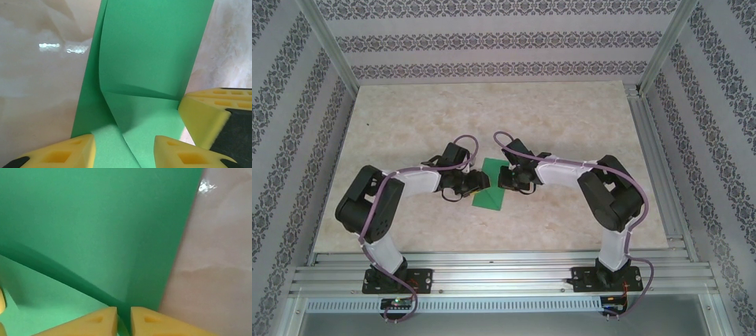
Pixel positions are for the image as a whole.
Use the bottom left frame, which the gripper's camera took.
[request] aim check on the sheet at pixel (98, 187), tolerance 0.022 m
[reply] nope
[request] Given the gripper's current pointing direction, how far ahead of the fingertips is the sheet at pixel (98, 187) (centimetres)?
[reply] 2.1
